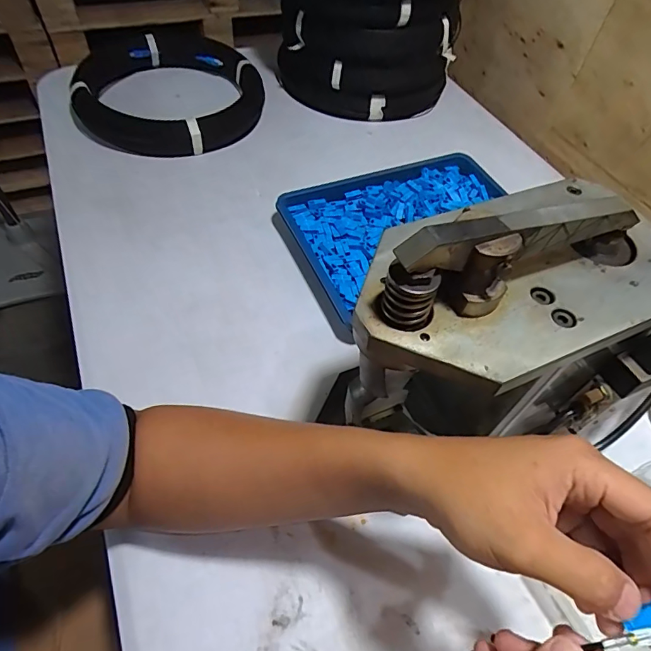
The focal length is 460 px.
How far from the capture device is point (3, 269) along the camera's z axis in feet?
4.500

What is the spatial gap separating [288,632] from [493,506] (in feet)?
0.781

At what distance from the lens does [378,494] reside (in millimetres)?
268

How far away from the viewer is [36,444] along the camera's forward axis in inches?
10.14

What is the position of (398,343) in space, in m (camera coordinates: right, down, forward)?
(0.043, 0.010, 0.265)

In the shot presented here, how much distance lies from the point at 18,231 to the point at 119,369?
1201mm

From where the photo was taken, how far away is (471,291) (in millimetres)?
268

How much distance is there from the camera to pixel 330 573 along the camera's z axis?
38.7cm

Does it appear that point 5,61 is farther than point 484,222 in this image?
Yes

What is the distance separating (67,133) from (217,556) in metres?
0.654

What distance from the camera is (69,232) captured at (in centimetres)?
58.1

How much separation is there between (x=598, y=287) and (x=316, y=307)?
1.033 ft

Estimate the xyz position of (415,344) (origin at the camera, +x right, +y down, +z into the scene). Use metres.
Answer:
(0.052, 0.011, 0.265)

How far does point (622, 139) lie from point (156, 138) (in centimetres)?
74.5

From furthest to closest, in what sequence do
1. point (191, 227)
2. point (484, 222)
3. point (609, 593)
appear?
point (191, 227) > point (484, 222) > point (609, 593)

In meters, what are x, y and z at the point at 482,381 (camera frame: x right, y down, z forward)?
(0.088, 0.031, 0.255)

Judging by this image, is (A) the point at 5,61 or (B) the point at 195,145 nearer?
(B) the point at 195,145

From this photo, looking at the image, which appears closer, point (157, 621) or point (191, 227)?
point (157, 621)

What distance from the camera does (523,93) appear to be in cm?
90.4

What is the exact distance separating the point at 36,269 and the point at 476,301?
4.726 feet

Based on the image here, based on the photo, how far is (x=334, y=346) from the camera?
0.524 m

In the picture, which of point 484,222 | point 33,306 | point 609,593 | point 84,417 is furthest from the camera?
point 33,306

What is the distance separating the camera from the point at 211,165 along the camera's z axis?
68.6 cm
